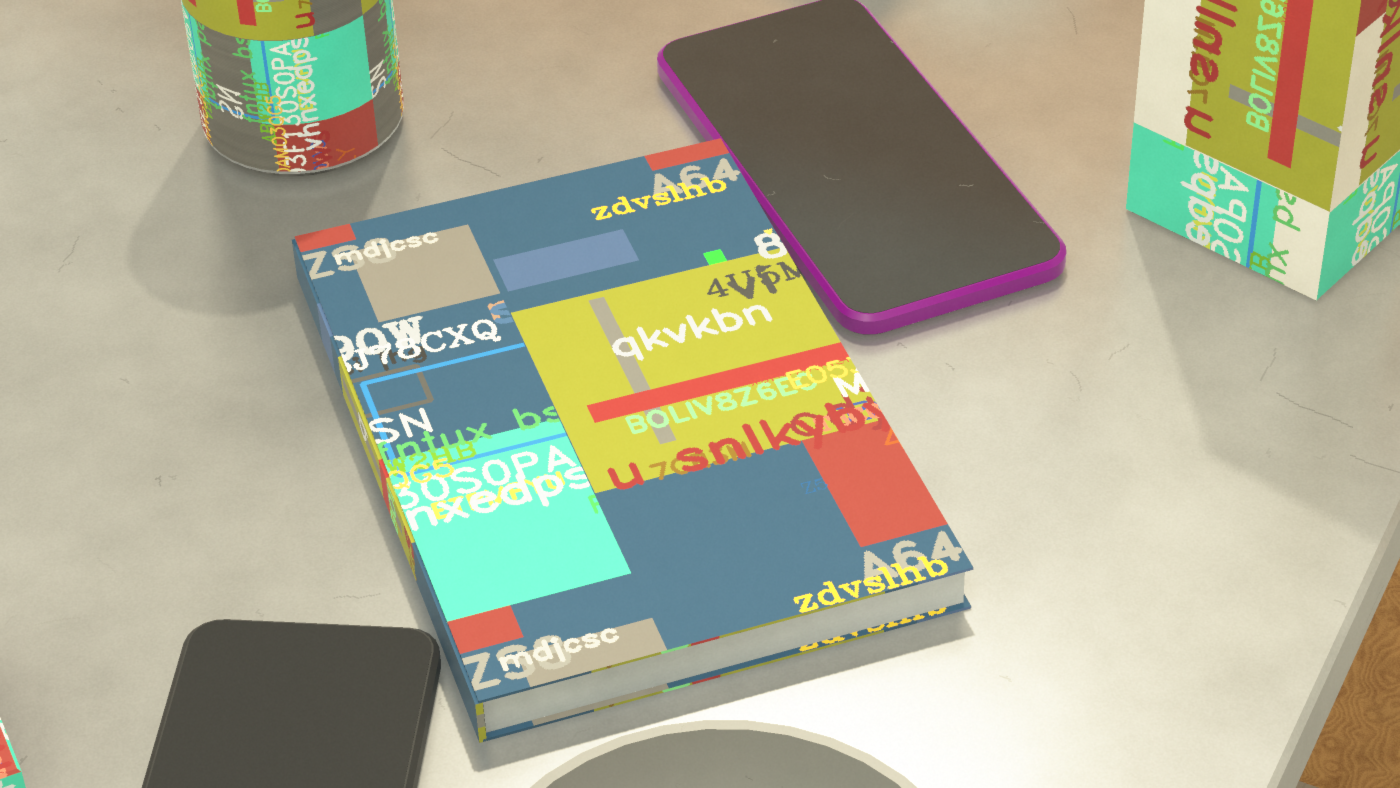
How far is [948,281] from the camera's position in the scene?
2.977 feet

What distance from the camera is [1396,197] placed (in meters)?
0.922

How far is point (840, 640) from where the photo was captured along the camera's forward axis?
0.809 m

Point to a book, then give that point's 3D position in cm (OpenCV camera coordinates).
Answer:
(620,437), at (-2.2, 1.2, 84.8)

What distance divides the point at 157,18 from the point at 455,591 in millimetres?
317

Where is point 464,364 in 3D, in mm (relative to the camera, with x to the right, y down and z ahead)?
(-68, -9, 873)

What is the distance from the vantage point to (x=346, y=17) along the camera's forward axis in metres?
0.931

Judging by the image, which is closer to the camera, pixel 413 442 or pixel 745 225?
pixel 413 442

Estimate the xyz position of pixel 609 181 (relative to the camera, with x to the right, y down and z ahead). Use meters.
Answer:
(-0.028, -0.066, 0.935)

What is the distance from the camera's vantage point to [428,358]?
2.871ft

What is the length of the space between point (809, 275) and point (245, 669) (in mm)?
224

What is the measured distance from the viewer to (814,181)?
94.5 cm

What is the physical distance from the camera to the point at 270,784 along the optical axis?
0.766 meters

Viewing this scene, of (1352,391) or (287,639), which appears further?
(1352,391)

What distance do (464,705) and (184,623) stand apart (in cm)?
8.4

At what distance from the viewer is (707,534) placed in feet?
2.685

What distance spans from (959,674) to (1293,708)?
0.088 metres

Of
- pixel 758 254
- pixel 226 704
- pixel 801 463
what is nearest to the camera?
pixel 226 704
